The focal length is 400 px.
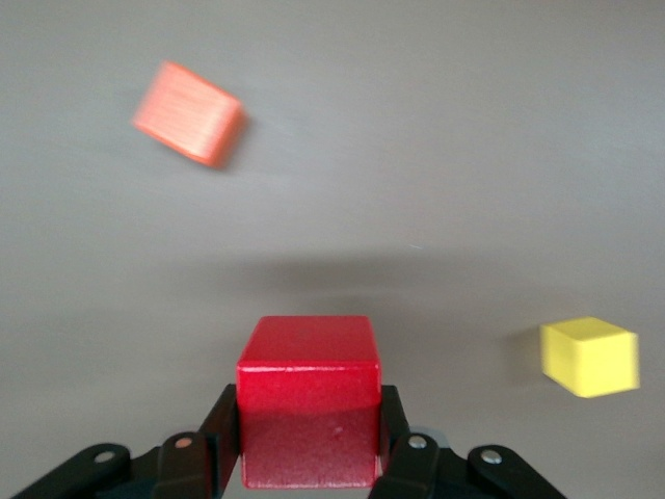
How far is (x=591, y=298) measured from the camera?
36.9 cm

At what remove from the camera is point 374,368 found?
134 millimetres

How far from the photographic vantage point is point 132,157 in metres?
0.311

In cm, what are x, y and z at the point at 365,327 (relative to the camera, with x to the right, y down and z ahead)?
(1.2, 3.0, 16.5)

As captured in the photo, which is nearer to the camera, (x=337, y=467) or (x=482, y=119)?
(x=337, y=467)

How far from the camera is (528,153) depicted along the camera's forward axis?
1.130 ft

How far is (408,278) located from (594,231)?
0.578ft

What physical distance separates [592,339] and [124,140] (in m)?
0.402

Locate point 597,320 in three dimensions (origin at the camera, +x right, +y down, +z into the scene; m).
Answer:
(0.234, 0.060, 0.357)

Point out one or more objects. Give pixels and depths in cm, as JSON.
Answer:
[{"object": "lighter orange cube", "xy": [188, 113], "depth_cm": 26.7}]

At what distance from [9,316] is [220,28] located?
0.922ft

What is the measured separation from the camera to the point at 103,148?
1.011 ft

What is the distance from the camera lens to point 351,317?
6.99 inches

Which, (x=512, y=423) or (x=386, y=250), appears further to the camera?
(x=512, y=423)

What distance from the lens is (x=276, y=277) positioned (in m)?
0.337

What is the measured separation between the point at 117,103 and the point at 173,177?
0.221 feet

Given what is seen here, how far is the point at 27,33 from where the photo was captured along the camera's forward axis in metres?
0.292
